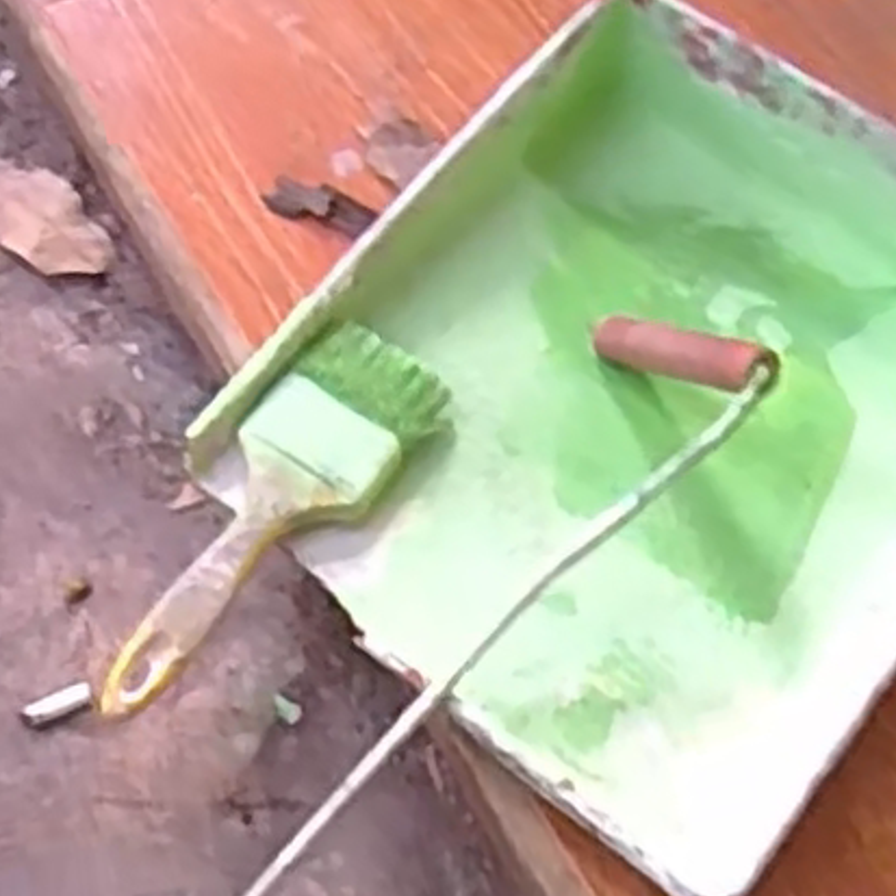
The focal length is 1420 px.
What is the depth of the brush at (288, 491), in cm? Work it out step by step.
Opposite edges: (410, 356), (94, 702)
True size parallel to the image plane ≈ 19.5 cm
Size in pixels = √((410 - 94)² + (702 - 356)²) = 469 px
Depth = focal length · true size / size in pixels = 1420 · 19.5 / 469 = 59.0 cm
